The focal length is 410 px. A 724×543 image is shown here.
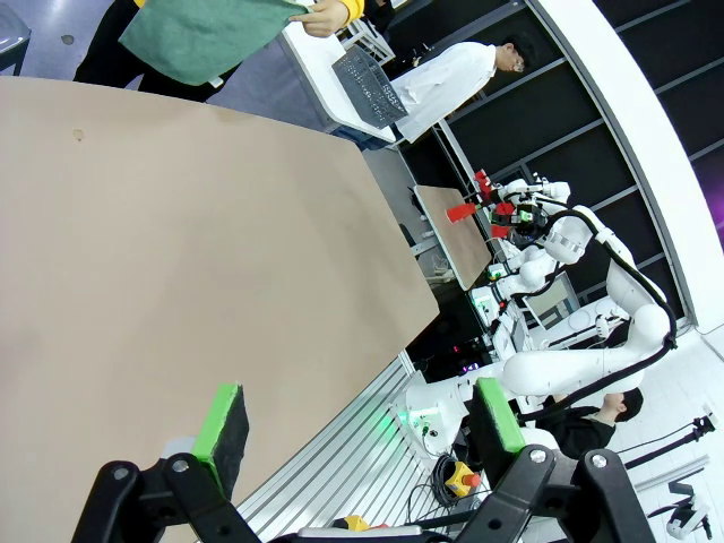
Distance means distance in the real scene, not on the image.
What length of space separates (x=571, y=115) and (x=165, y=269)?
3.75 m

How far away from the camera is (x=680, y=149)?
2.71m

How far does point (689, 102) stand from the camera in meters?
2.57

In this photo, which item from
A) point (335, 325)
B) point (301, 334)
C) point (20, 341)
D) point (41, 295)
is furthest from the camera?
point (335, 325)

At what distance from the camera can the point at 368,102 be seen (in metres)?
1.44

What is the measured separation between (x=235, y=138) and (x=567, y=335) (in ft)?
10.67

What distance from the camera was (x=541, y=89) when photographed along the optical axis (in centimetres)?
321.8

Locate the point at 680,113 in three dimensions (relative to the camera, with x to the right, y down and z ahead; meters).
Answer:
(2.845, -1.467, 2.642)

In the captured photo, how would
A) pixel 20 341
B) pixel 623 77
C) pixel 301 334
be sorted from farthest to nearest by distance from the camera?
pixel 623 77 → pixel 301 334 → pixel 20 341

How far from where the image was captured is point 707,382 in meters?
2.24

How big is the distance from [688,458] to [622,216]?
2.29 m

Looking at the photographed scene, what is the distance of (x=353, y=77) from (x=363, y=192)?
0.58 meters

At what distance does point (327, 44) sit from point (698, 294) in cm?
367.4

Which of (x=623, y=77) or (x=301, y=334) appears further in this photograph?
(x=623, y=77)

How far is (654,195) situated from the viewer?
290.8 cm

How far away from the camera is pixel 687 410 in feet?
7.11

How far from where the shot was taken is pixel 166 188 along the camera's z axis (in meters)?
0.52

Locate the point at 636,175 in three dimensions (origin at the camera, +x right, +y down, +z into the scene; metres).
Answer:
(2.451, -0.913, 3.003)

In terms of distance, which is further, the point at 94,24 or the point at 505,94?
the point at 505,94

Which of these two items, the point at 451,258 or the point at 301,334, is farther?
the point at 451,258

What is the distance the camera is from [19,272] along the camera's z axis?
0.30 m

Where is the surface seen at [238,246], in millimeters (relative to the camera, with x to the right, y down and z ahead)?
(-185, -49, 602)

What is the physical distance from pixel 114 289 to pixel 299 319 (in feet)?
1.03
